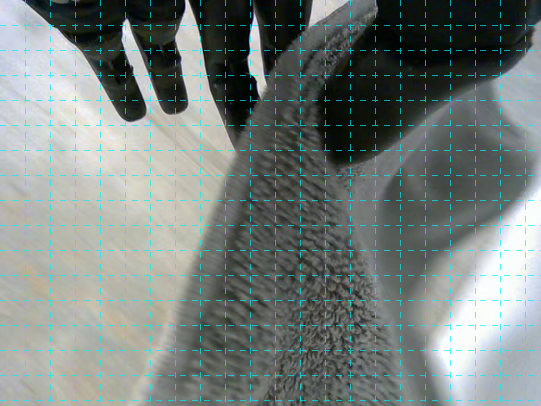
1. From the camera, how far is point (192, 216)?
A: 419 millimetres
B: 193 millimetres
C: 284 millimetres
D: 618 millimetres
D
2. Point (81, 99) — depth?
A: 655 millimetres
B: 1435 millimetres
A
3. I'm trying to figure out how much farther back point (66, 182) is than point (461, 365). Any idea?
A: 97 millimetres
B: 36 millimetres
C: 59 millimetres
A
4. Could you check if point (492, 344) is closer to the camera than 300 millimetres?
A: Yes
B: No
B
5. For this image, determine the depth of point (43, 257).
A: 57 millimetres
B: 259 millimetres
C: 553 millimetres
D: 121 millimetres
C
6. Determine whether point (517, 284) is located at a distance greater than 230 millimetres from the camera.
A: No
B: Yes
B
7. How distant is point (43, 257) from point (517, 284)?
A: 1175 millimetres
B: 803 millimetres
B
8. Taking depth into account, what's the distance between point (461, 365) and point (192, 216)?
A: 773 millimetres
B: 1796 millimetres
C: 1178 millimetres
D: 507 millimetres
D
